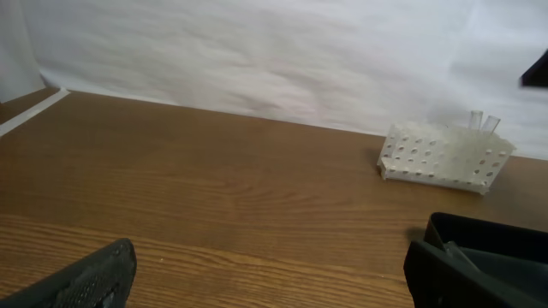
- proximity winner the white wall at (258, 51) vs the spot at pixel (54, 240): the spot at pixel (54, 240)
- the spot at pixel (315, 286)/the spot at pixel (385, 146) closer to camera: the spot at pixel (315, 286)
- the spot at pixel (437, 62) camera depth: 54.9 cm
- distance camera to the spot at pixel (44, 224): 30.8 cm
